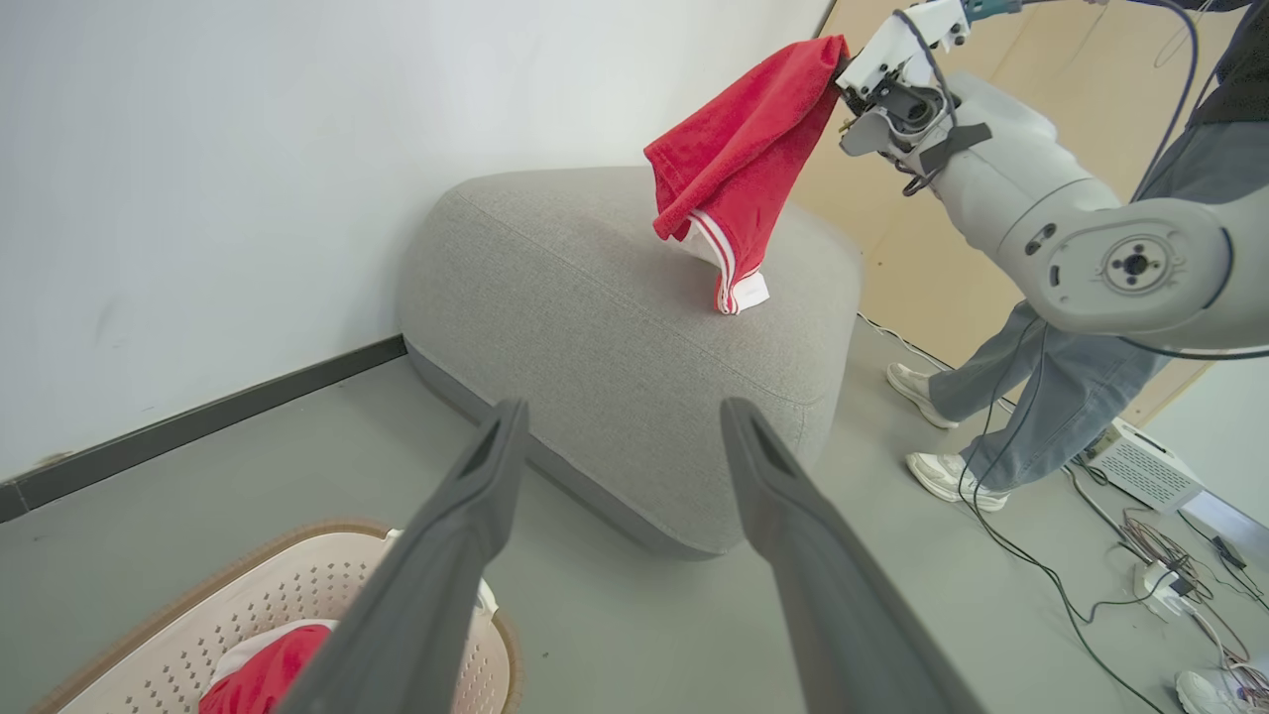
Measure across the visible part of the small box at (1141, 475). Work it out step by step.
Actual size: about 17.2 cm
Opposite edges: (1129, 494), (1161, 445)
Size in pixels = sqrt((1161 - 1129)^2 + (494 - 445)^2) = 59 px
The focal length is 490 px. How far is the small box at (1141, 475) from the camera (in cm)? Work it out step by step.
Depth = focal length * actual size / size in pixels = 490 * 17.2 / 59 = 142.8 cm
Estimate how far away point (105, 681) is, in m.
0.27
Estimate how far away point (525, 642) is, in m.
0.51
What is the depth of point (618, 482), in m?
0.56
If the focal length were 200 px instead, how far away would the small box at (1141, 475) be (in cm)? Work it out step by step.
Depth = focal length * actual size / size in pixels = 200 * 17.2 / 59 = 58.3 cm
